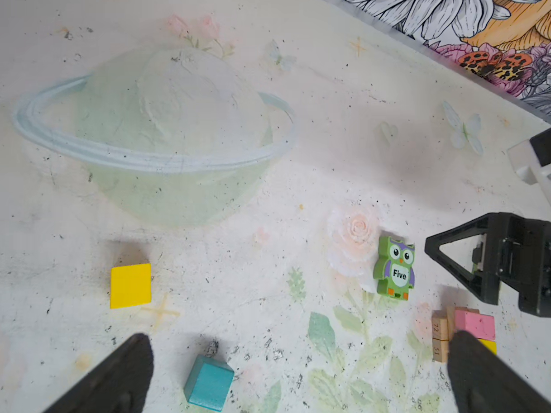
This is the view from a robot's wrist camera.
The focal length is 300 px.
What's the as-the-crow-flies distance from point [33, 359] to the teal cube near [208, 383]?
Measured point to point, point [33, 359] and the teal cube near [208, 383] are 134 millimetres apart.

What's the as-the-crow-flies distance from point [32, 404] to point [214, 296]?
Measured point to point, point [32, 404] and point [214, 296] are 147 millimetres apart.

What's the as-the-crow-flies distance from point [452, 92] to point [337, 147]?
Measured point to point, point [452, 92] and point [337, 147] are 302 millimetres apart.

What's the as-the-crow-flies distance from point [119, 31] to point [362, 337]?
Measured point to point, point [119, 31] and point [362, 337] are 422 millimetres apart.

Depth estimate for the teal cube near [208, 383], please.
The distance between the lens and the teal cube near [208, 383] is 280 millimetres.

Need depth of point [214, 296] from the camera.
In this image, the depth of point [214, 296] is roughly 322 millimetres.

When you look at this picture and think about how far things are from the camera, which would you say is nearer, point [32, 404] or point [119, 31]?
Between point [32, 404] and point [119, 31], the one closer to the camera is point [32, 404].

